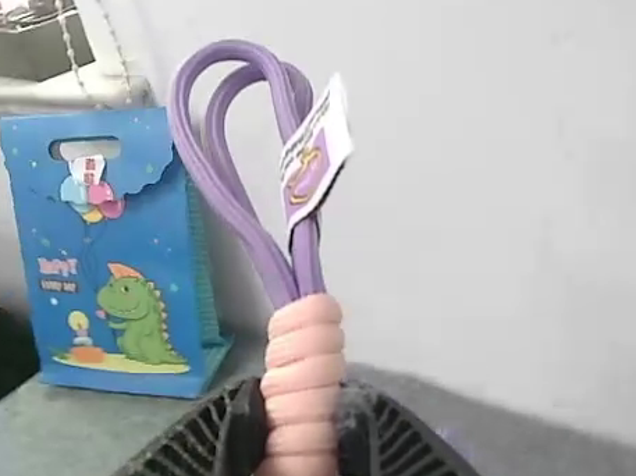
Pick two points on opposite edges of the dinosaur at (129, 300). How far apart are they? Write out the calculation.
Actual size ≈ 10.4 cm
Edges: (112, 263), (159, 364)
Size in pixels = sqrt((159 - 112)^2 + (364 - 263)^2) = 111 px
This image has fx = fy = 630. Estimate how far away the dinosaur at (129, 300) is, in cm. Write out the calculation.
Distance from the camera = focal length * actual size / size in pixels = 630 * 10.4 / 111 = 59.0 cm
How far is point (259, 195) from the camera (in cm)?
55.4
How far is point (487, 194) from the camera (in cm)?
44.3
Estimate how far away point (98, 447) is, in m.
0.554
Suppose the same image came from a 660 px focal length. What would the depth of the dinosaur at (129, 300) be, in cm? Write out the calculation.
Distance from the camera = focal length * actual size / size in pixels = 660 * 10.4 / 111 = 61.8 cm
